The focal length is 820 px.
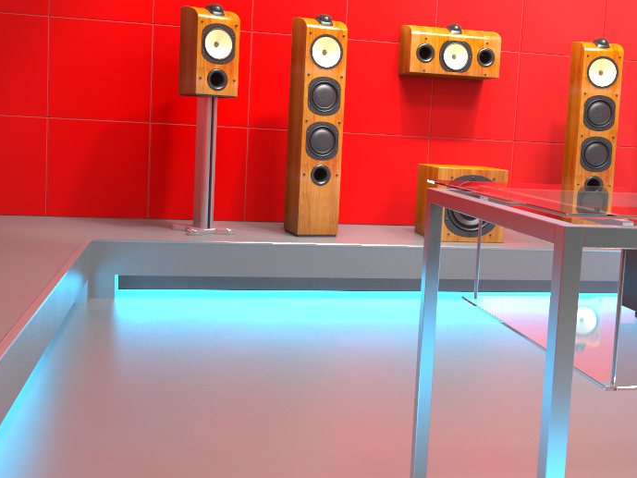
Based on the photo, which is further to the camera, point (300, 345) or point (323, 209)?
point (323, 209)

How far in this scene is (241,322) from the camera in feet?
10.6

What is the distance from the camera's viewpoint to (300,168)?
3.84 m

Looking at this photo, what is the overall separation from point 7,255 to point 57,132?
130 centimetres

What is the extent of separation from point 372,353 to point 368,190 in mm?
1762

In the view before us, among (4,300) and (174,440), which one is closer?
(174,440)

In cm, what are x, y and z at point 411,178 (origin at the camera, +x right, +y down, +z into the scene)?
(52, -33, 452)

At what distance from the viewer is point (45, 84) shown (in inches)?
163

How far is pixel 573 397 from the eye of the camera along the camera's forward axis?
246 cm

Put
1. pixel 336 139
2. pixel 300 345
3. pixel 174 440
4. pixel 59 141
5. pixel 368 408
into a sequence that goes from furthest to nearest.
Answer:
pixel 59 141
pixel 336 139
pixel 300 345
pixel 368 408
pixel 174 440

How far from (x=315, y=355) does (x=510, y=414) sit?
0.76 m

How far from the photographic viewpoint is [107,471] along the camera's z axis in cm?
185

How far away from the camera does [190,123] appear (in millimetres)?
4287

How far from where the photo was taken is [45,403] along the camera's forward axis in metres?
2.26

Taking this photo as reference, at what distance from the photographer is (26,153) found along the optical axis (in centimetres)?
418

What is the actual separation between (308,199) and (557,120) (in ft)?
5.47

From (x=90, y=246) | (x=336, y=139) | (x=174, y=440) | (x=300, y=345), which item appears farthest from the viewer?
(x=336, y=139)

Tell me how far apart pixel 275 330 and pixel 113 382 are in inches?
31.8

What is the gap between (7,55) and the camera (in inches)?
161

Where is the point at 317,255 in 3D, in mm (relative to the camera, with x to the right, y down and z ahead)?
(-3, 74, 3685)

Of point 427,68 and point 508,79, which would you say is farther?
point 508,79

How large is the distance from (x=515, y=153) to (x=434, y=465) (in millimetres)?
2974

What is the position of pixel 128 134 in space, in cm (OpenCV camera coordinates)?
(-97, -54, 425)
